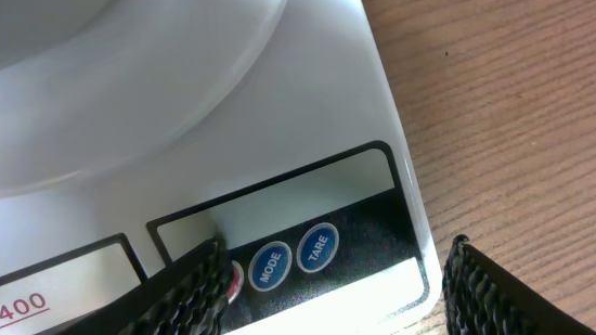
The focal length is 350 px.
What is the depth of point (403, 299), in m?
0.109
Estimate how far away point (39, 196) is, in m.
0.083
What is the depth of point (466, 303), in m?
0.086
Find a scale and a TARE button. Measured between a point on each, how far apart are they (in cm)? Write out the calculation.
Scale: at (222, 129), depth: about 9.0 cm
TARE button: at (319, 244), depth: about 10.0 cm
Offset in the image plane: about 4.0 cm
Depth offset = 10.0 - 9.0 = 1.0 cm
Distance = sqrt(offset in the image plane^2 + depth offset^2) = sqrt(4.0^2 + 1.0^2) = 4.1 cm
